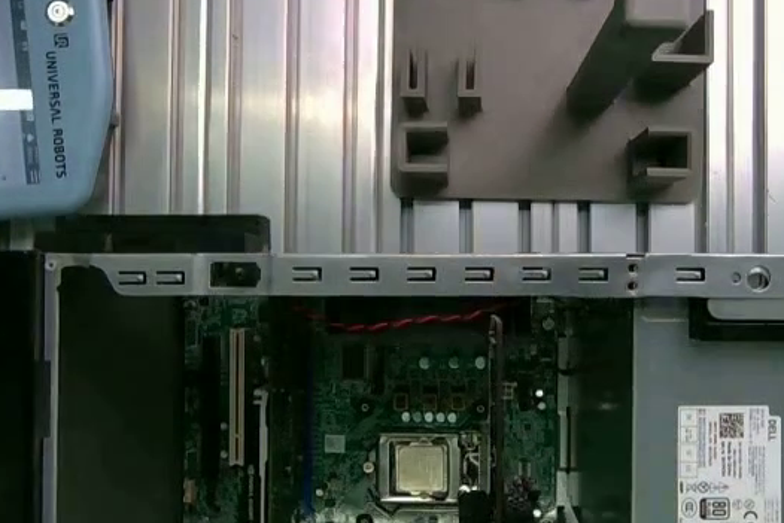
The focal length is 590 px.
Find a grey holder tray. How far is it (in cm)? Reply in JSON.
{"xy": [556, 45], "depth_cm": 39.2}
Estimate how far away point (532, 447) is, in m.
0.382
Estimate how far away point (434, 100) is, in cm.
39.2
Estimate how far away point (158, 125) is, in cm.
39.8
